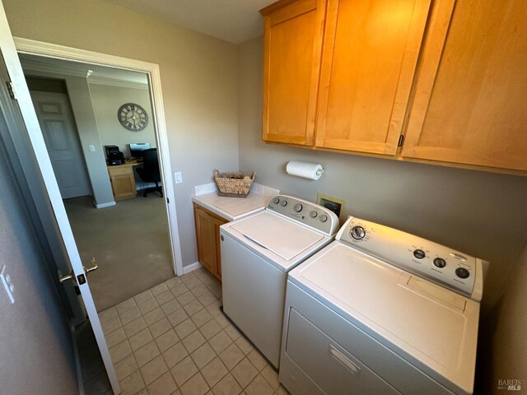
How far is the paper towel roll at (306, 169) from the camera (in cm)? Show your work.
Edge pixels: (285, 167), (323, 173)
True size ≈ 30.1 cm
Apparent size = √((323 − 285)² + (173 − 167)²) = 38 px
Focal length ≈ 210 px
Depth = focal length × true size ÷ apparent size = 210 × 30.1 ÷ 38 = 166.3 cm
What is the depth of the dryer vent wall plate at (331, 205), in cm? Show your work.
Edge pixels: (317, 193), (345, 214)
True size ≈ 27.0 cm
Apparent size = √((345 − 317)² + (214 − 193)²) = 35 px
Depth = focal length × true size ÷ apparent size = 210 × 27.0 ÷ 35 = 162.0 cm
